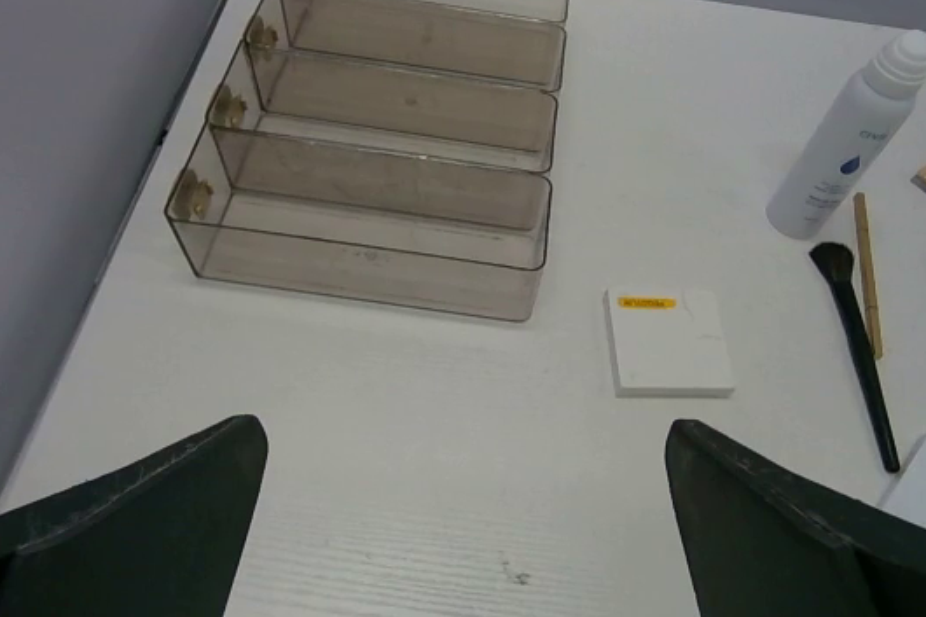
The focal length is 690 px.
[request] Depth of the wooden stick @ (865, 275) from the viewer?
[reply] Around 49.4 centimetres.
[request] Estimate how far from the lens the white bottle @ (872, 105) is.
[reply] That's 40.7 centimetres.
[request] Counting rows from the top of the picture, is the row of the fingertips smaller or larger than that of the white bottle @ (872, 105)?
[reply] The row number is larger for the fingertips.
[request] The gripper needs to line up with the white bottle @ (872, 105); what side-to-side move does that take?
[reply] Looks like 23.4 centimetres to the right.
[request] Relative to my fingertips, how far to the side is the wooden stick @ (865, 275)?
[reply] For the wooden stick @ (865, 275): 27.7 centimetres to the right.
